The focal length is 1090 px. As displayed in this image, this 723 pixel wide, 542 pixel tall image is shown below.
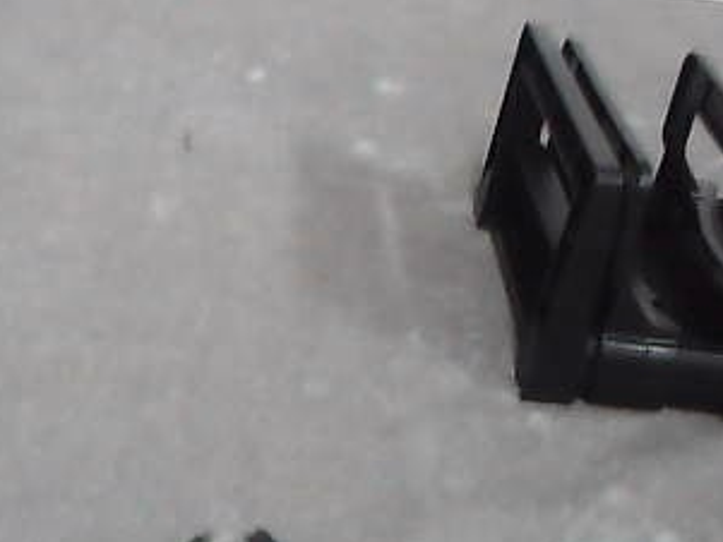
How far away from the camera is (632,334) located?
1.115 feet

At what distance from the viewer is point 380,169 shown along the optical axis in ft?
1.526

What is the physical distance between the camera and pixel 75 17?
56.5cm

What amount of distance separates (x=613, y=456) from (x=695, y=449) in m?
0.027

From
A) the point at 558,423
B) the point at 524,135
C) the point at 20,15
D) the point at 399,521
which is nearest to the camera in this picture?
the point at 399,521

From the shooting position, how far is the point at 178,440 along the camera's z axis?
0.301 metres

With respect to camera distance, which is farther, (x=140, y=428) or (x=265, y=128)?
(x=265, y=128)

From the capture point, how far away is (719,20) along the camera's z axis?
27.78 inches

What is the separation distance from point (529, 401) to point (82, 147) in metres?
0.213

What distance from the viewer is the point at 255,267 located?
0.384 meters

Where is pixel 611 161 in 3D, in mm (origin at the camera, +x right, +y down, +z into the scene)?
(67, -30, 310)

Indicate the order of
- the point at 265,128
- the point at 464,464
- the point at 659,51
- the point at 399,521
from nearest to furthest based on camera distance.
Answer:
the point at 399,521 → the point at 464,464 → the point at 265,128 → the point at 659,51

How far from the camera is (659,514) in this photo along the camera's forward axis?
0.310 m

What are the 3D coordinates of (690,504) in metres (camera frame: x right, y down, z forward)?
(0.091, 0.065, 0.315)

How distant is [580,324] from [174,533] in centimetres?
13.6

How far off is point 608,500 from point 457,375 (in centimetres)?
6.1

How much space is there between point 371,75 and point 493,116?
0.066 m

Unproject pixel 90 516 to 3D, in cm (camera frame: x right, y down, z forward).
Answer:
(-6.9, 6.3, 27.1)

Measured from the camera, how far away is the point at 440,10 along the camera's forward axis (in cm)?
65.2

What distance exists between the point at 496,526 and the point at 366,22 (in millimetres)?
387

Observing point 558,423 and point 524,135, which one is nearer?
point 558,423

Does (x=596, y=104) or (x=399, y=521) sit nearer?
(x=399, y=521)

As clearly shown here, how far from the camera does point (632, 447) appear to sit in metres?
0.333
